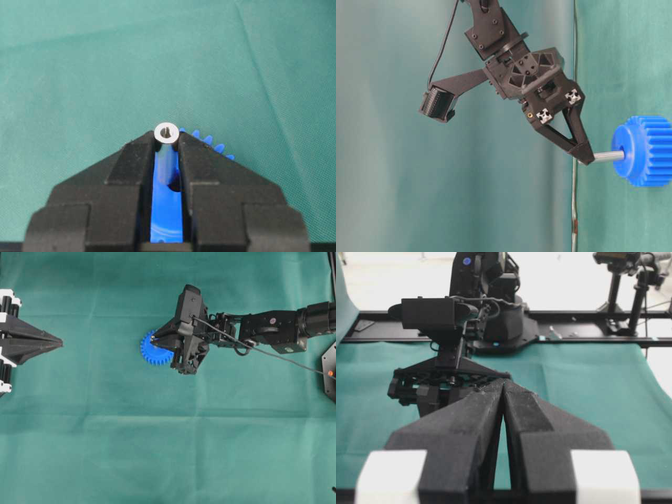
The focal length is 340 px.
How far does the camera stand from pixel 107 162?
11.2cm

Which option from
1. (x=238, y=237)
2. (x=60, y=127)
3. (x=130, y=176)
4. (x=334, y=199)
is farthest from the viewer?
(x=60, y=127)

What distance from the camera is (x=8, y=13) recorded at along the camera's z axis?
12.55 inches

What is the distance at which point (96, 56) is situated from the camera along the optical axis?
293 millimetres

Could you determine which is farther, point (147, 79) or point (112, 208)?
point (147, 79)

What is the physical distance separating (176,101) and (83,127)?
7.6 cm

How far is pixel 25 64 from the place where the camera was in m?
0.294

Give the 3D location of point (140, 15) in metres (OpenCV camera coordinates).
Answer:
(-0.023, -0.104, 0.307)

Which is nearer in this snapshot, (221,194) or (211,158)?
(221,194)

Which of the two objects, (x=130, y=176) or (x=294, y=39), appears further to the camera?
(x=294, y=39)

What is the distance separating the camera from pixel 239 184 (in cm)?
9.6

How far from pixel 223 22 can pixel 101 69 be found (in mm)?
113

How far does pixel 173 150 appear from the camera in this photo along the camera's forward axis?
14.8 cm

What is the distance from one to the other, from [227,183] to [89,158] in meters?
0.177

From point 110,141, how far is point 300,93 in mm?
152

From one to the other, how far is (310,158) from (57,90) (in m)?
0.204

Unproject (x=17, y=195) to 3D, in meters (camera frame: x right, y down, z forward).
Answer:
(-0.108, 0.047, 0.248)

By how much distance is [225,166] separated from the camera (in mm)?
109

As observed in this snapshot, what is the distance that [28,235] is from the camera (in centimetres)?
7.8

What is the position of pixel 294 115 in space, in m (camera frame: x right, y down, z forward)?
(0.097, -0.012, 0.259)

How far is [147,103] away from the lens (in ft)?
0.890

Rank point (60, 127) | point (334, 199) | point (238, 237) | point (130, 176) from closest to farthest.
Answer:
1. point (238, 237)
2. point (130, 176)
3. point (334, 199)
4. point (60, 127)

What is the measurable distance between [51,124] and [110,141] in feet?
0.165
